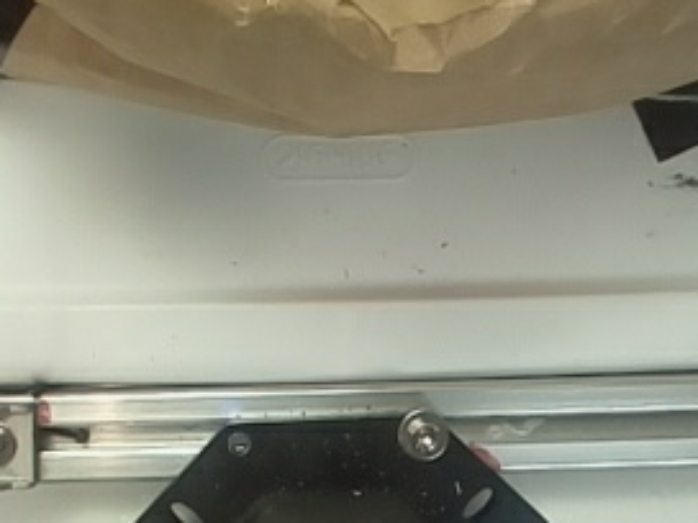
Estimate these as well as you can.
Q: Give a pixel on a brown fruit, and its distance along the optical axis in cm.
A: not in the image
